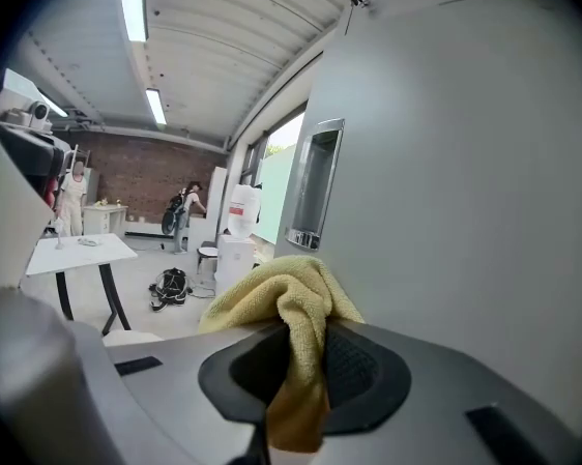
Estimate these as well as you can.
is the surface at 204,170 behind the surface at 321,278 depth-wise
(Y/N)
Y.
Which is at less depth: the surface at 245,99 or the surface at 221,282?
The surface at 221,282.
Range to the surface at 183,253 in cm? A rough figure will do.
305cm.
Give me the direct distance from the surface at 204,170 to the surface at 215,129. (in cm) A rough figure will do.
113cm.
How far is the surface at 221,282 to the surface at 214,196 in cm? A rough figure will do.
247cm.
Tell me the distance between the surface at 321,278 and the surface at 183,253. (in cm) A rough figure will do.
377cm.
